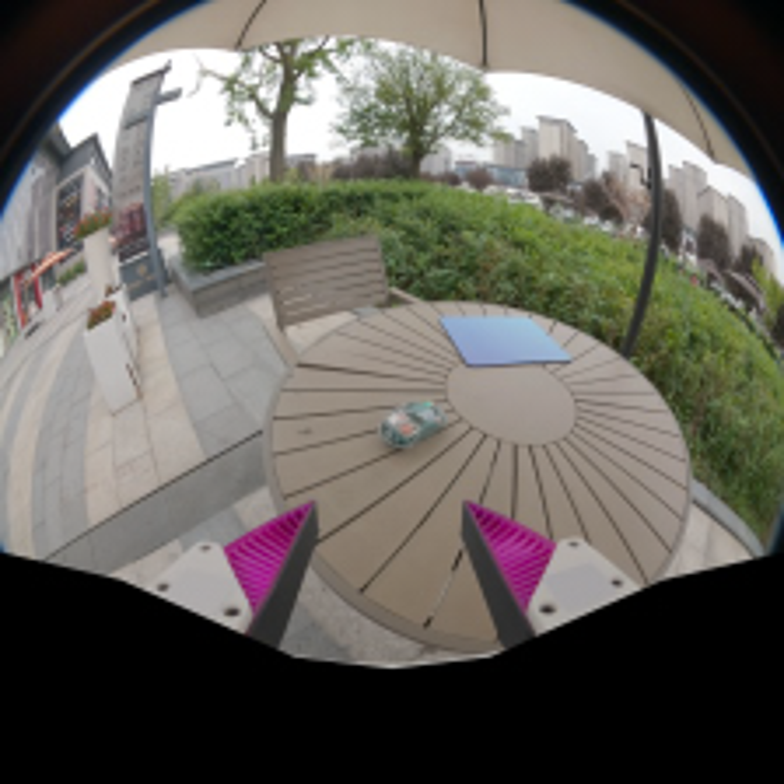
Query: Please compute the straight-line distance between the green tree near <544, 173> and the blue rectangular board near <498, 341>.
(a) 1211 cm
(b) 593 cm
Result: b
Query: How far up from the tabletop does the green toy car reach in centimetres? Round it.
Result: 3 cm
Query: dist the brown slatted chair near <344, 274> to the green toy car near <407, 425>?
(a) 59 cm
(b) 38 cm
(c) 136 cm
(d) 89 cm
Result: d
